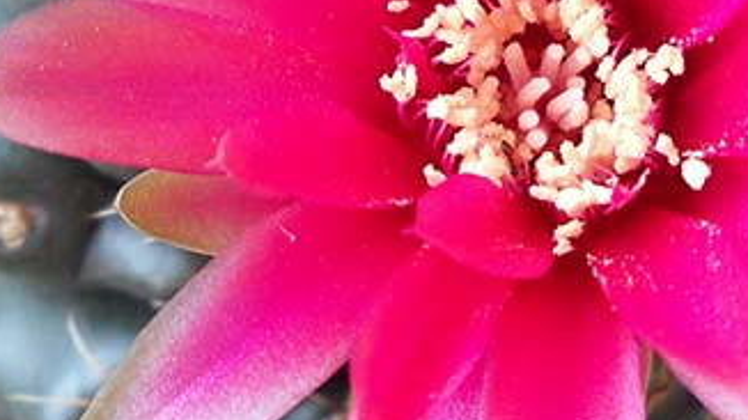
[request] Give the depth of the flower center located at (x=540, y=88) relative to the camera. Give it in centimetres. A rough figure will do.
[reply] 13 centimetres
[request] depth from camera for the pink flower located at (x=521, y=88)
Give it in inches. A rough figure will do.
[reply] 5 inches
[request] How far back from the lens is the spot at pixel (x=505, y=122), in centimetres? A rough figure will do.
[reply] 13 centimetres
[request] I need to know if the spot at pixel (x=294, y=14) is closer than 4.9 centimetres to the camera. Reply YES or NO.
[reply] NO
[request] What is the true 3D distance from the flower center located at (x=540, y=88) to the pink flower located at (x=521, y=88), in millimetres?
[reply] 1 millimetre
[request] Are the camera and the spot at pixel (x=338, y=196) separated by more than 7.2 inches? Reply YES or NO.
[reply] NO
